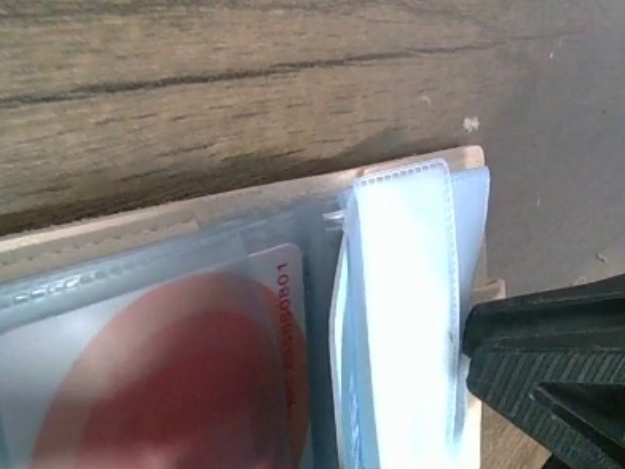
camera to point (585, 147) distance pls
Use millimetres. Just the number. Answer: 252
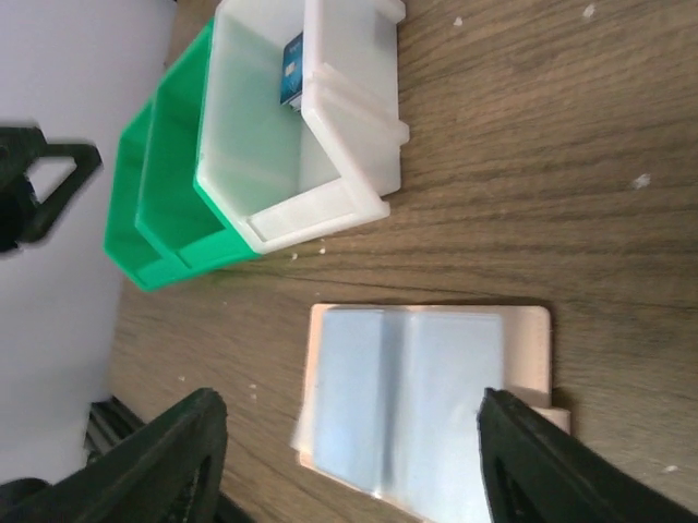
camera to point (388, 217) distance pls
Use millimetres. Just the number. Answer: 260
